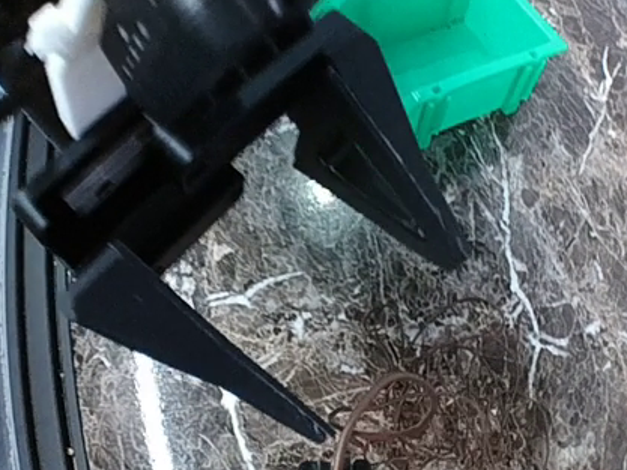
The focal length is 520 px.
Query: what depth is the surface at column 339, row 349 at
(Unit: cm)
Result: about 34.5 cm
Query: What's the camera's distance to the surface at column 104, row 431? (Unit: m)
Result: about 0.325 m
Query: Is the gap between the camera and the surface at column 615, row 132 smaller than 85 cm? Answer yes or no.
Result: yes
